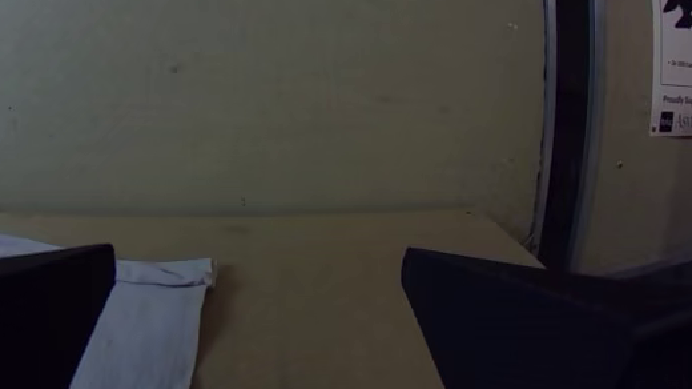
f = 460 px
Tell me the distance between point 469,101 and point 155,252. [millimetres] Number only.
419

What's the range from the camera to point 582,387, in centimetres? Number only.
5.7

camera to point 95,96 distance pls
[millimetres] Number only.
505

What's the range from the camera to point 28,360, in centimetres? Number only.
6.2

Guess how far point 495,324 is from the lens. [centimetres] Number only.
7.7

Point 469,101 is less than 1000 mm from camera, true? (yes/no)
Yes.

